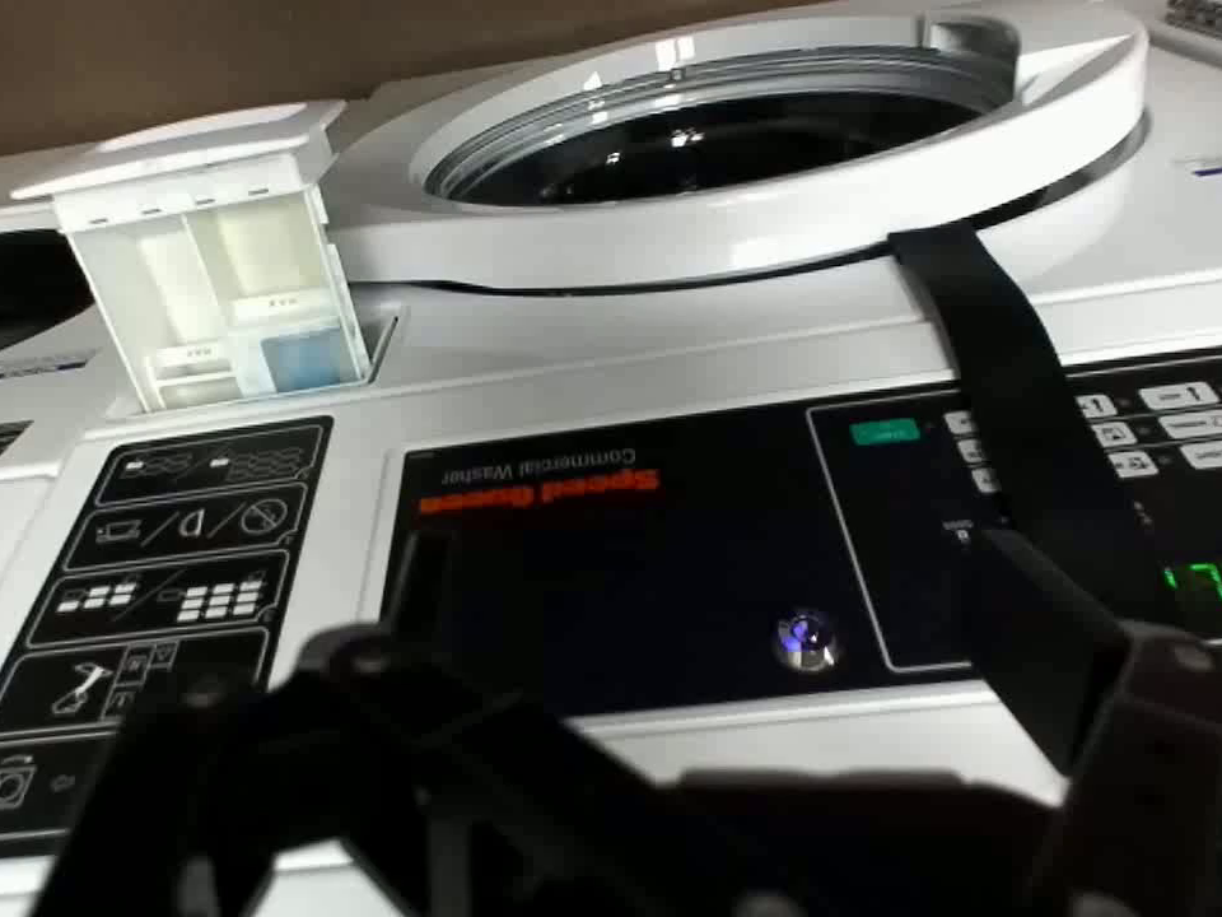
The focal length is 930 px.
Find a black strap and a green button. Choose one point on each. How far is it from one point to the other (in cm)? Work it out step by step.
Black strap: at (996, 317), depth ≈ 37.7 cm
Green button: at (885, 432), depth ≈ 34.7 cm
Difference across the image ≈ 7.3 cm
Depth difference = 37.7 − 34.7 = 3.0 cm
Total distance = √(difference across the image² + depth difference²) = √(7.3² + 3.0²) = 7.9 cm
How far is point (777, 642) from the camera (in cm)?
28.6
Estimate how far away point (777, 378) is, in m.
0.382
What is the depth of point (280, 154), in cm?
39.4
